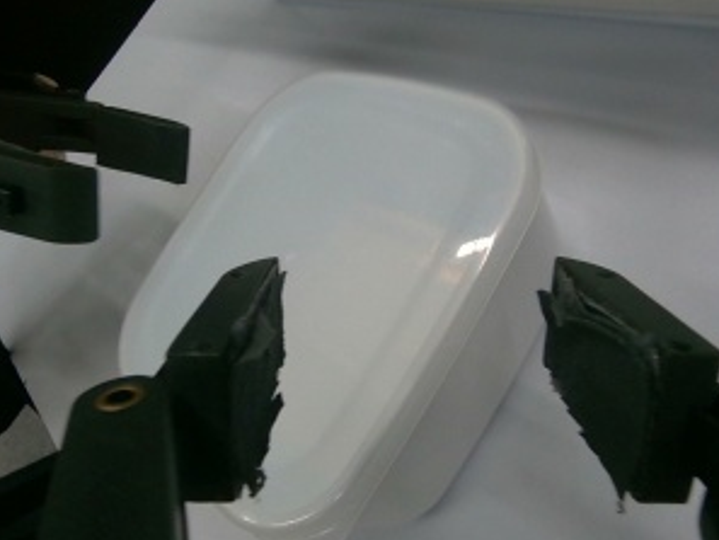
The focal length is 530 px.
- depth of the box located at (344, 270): 140 mm
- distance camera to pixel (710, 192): 160 mm
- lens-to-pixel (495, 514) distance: 156 mm
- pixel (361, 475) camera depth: 117 mm
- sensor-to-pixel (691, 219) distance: 160 mm
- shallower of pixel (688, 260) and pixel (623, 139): pixel (688, 260)
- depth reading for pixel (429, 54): 251 mm
